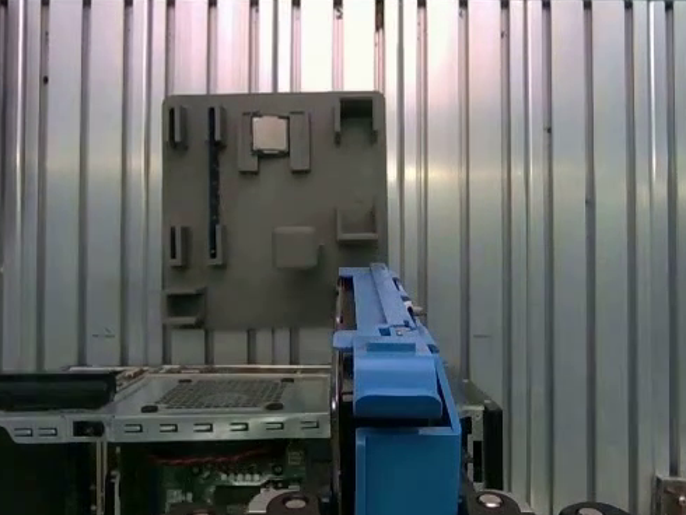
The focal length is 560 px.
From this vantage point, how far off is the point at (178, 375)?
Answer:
0.461 m.
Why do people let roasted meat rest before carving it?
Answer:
Resting helps the meat hold on to its juices when it is cut.
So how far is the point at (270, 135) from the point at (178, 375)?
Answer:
0.225 m.
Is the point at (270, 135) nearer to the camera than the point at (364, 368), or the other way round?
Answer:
The point at (364, 368).
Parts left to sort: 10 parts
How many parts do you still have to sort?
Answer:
10 parts
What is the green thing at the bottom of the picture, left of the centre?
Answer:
A circuit board
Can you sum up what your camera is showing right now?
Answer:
A blue plastic part stands in front of an open metal computer chassis, with a grey holder board mounted on a ridged metal wall behind.
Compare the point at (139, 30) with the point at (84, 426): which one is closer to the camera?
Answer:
The point at (84, 426).
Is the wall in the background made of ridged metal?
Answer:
Yes, it is.
